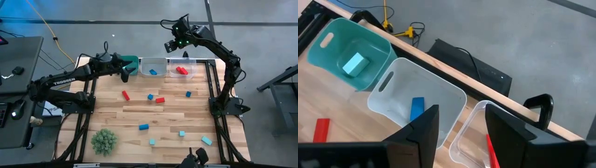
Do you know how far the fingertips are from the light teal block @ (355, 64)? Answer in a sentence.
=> The light teal block @ (355, 64) lies roughly 16.3 in from the fingertips.
